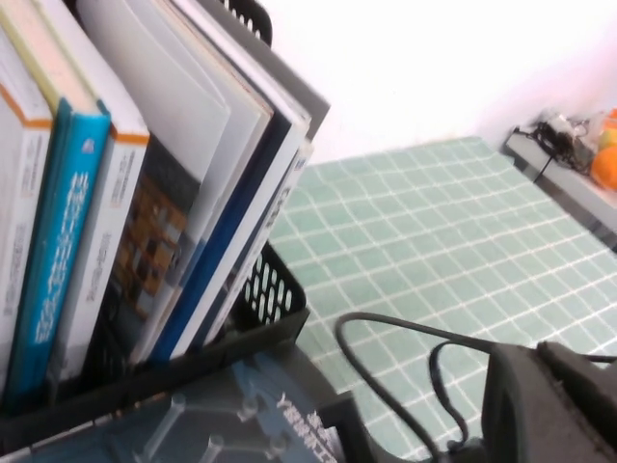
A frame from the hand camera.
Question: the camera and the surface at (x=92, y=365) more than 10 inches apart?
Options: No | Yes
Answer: Yes

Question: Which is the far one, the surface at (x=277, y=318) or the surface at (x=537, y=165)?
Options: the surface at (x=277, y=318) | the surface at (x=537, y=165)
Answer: the surface at (x=537, y=165)

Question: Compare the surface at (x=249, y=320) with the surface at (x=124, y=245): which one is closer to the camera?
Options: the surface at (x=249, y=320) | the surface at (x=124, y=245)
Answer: the surface at (x=124, y=245)

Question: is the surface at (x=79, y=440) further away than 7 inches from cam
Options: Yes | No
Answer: Yes

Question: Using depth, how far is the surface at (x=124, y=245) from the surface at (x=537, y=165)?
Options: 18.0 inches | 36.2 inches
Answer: 36.2 inches

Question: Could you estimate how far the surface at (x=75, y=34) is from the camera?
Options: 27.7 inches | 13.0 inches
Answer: 13.0 inches

